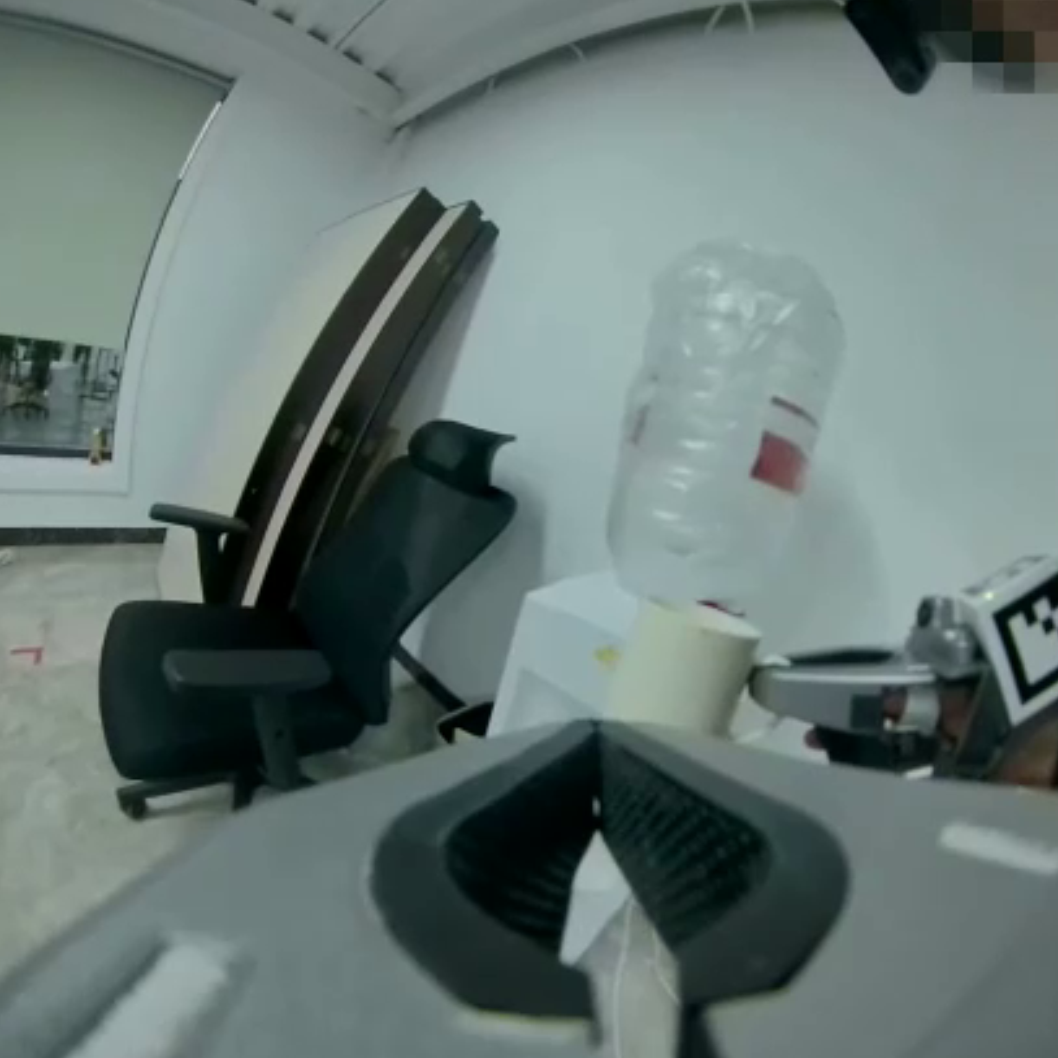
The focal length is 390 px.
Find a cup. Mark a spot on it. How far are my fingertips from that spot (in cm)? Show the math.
Where the fingertips would meet: pixel (599, 714), depth: about 11.0 cm
Cup: pixel (684, 666), depth: about 21.2 cm
Ahead = object depth - fingertip depth = 21.2 - 11.0 = 10.2 cm
Right of the fingertips: about 5.6 cm
Down from the fingertips: about 2.2 cm
Total distance = sqrt(ahead^2 + right^2 + down^2) = sqrt(10.2^2 + 5.6^2 + 2.2^2) = 11.8 cm
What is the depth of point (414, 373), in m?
1.22
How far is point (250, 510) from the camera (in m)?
0.94
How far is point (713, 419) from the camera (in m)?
0.42
